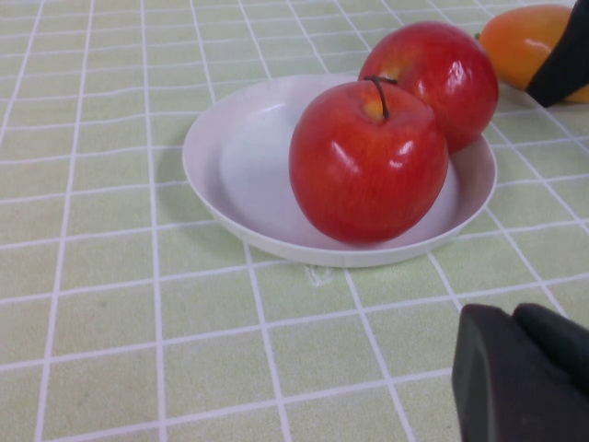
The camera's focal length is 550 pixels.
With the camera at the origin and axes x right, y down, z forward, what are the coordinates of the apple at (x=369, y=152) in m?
(0.036, -0.035, 0.252)
